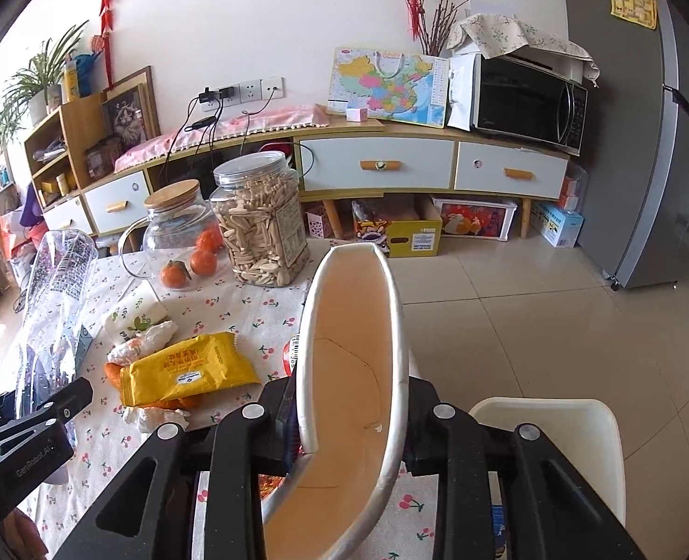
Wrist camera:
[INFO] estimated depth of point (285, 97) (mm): 895
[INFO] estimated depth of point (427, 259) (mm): 906
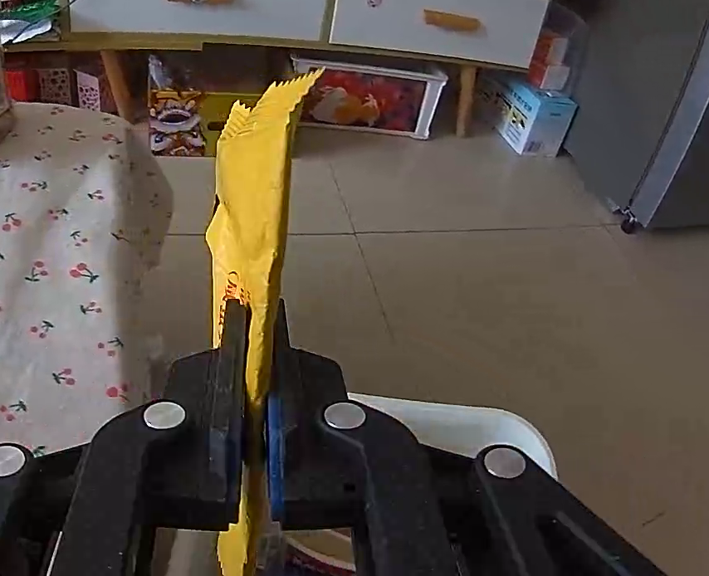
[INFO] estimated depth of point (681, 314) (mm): 876
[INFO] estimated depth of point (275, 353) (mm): 97
